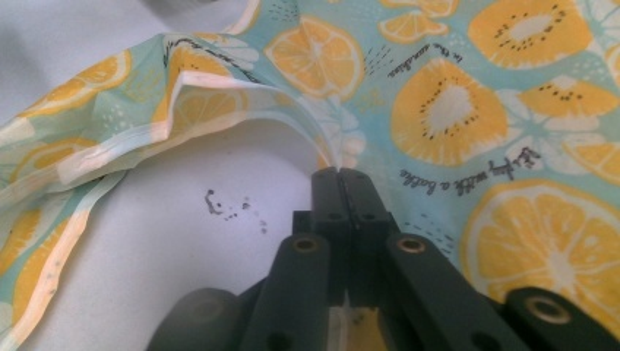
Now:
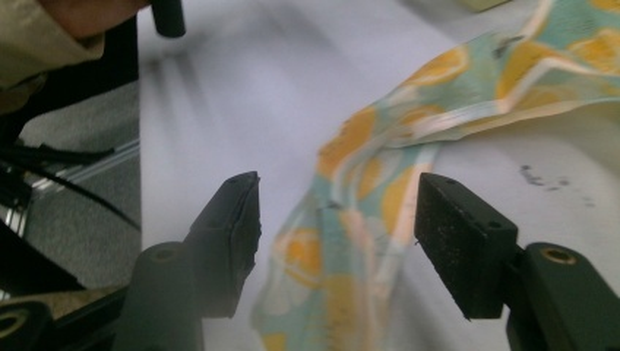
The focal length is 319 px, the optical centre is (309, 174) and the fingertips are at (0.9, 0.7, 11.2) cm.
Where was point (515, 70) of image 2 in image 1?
[170, 84]
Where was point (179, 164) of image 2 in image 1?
out of view
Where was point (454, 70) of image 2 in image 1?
[90, 90]
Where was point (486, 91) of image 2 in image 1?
[140, 112]
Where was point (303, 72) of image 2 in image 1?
out of view
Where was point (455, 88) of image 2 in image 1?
[97, 113]
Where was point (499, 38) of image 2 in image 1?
[167, 41]
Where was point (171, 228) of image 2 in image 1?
out of view
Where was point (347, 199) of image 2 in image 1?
out of view
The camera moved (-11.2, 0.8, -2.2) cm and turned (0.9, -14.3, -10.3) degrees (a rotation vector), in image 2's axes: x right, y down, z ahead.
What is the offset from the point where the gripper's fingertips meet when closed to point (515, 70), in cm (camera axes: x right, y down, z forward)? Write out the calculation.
In image 1: (170, 84)
Lens distortion: small
Without the rotation = (170, 84) rotated by (-0.9, 14.3, 10.3) degrees = (273, 80)
Parallax in x = 273 - 515 = -242 px
Pixels from centre = 273 - 309 = -36 px
Depth = (focal length * move right - pixels from centre * move ahead) / parallax = (319 * (-11.2) - (-36) * (-2.2)) / (-242) = (-3572.8 - 79.2) / (-242) = -3652 / (-242) = 15.1 cm
Right of the camera: about 9.9 cm
Down from the camera: about -5.0 cm
Offset = (right, down, depth) - fingertips = (9.9, -5.0, 15.1) - (0.9, 0.7, 11.2) = (9.0, -5.7, 3.9) cm
Between the fingers? no
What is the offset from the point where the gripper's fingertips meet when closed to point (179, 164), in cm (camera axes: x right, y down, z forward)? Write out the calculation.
In image 1: out of view, so can't triangulate
Estimated depth: about 20.5 cm
Right of the camera = (x - centre x) * depth / focal length = (179 - 309) * 20.5 / 319 = -8.4 cm
Down from the camera = (y - centre y) * depth / focal length = (164 - 174) * 20.5 / 319 = -0.6 cm
Offset = (right, down, depth) - fingertips = (-8.4, -0.6, 20.5) - (0.9, 0.7, 11.2) = (-9.3, -1.3, 9.3) cm
Between the fingers? no
